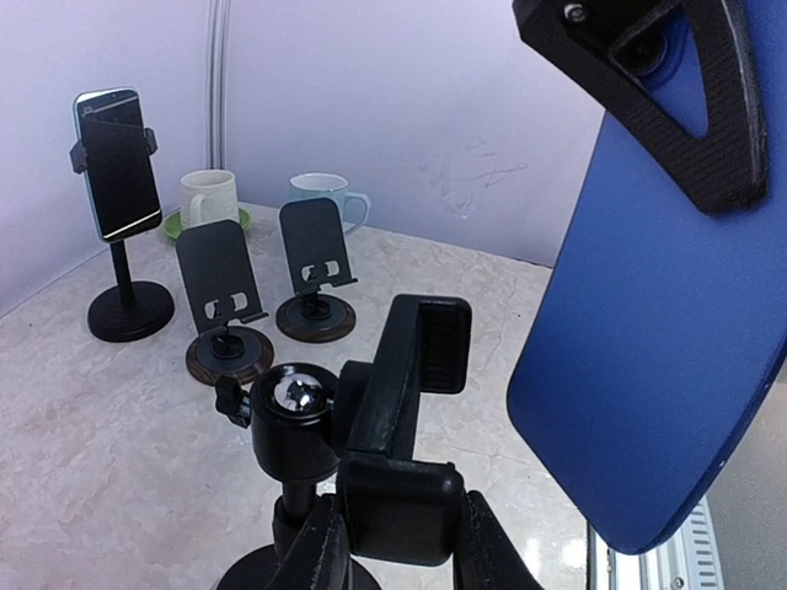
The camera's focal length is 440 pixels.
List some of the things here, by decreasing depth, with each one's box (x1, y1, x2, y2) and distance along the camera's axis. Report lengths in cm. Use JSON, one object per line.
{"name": "green saucer", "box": [164, 208, 252, 240], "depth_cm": 65.5}
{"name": "white mug", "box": [181, 170, 239, 230], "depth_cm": 60.9}
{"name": "light blue mug", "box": [290, 173, 371, 235], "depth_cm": 60.8}
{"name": "black smartphone", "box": [74, 87, 162, 242], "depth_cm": 34.0}

